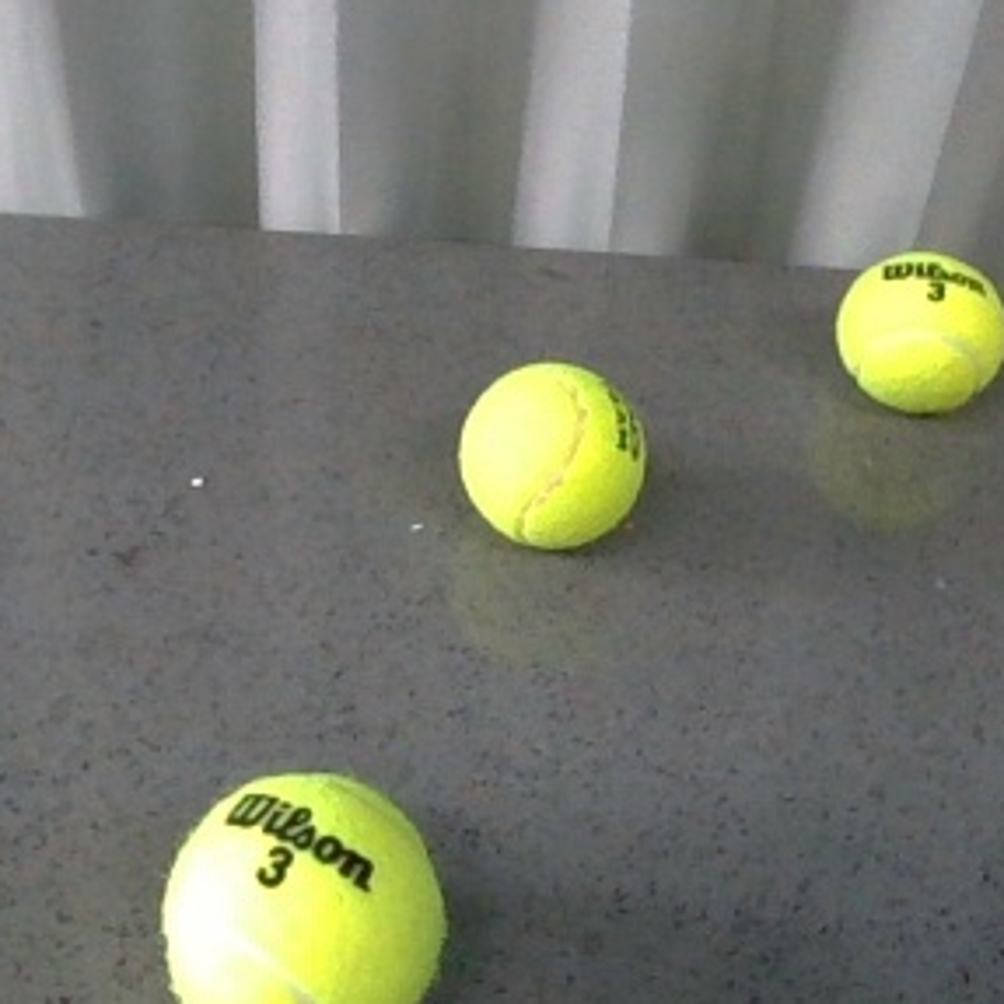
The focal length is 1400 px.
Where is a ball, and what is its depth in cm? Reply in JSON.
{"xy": [306, 921], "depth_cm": 31.4}
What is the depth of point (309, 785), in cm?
34.3
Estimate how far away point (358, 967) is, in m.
0.315
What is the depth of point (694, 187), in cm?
69.6
